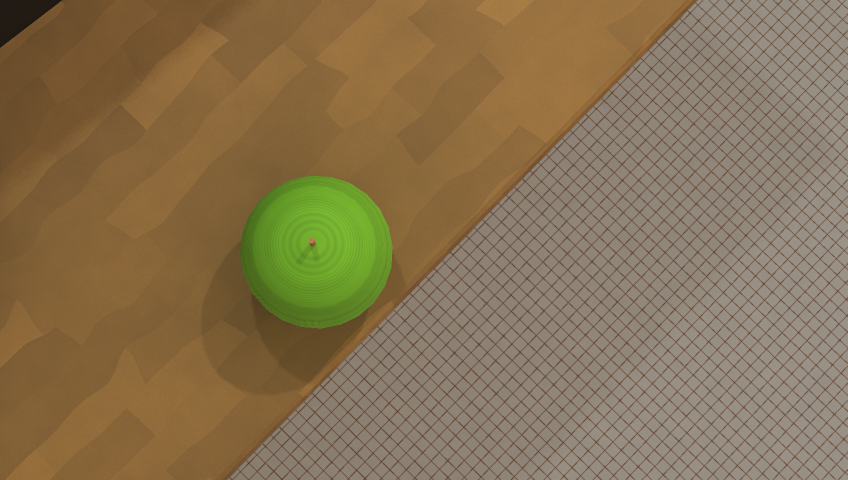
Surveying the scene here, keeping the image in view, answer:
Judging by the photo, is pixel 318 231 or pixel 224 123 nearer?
pixel 318 231

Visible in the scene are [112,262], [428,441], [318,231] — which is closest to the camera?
[318,231]

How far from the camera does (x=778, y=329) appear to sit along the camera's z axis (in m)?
1.715

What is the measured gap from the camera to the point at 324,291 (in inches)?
29.43

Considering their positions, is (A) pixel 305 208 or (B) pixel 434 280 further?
(B) pixel 434 280

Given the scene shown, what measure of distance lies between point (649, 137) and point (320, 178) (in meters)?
1.008

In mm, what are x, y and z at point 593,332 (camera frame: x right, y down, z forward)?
(161, 88, 1713)

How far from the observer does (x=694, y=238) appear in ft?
5.659

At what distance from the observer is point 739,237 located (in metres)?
1.725

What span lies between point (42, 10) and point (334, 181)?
0.162 meters

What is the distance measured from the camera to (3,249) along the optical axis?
80.4 cm

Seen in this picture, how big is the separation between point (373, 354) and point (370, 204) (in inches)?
37.52

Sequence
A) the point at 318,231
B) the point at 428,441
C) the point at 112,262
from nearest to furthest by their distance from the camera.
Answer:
the point at 318,231
the point at 112,262
the point at 428,441

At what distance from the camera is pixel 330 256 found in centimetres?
74.5

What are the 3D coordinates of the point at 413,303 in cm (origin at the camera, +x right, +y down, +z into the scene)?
(-1.0, 6.0, 171.5)

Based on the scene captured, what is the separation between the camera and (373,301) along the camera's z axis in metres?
0.770

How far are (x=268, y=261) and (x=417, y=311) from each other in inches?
38.15

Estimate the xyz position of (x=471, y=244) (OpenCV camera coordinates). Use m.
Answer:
(0.045, 0.004, 1.723)

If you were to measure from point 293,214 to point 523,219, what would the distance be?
989 millimetres

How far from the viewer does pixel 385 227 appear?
76.6cm

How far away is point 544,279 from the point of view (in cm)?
171.9

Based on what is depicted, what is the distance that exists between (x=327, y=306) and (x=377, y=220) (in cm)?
4.3
